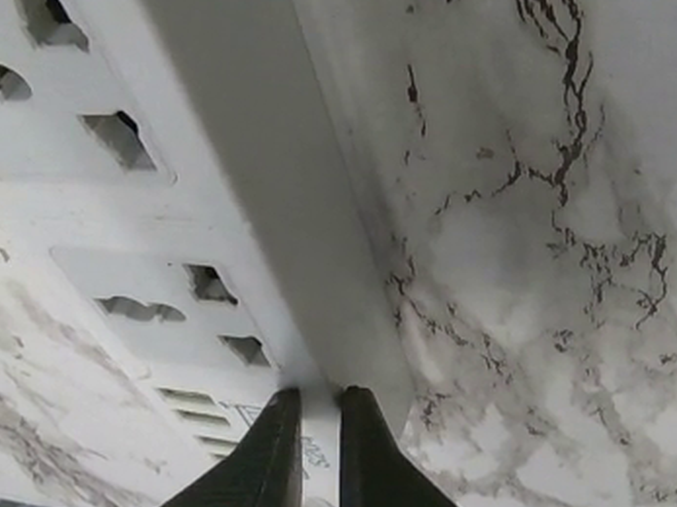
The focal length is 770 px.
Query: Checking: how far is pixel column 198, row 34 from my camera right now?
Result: 9cm
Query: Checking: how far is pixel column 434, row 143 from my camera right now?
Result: 13cm
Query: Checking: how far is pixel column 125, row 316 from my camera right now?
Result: 14cm
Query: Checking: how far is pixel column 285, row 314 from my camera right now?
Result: 12cm
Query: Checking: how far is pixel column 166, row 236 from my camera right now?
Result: 12cm
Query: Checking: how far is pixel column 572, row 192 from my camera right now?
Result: 13cm
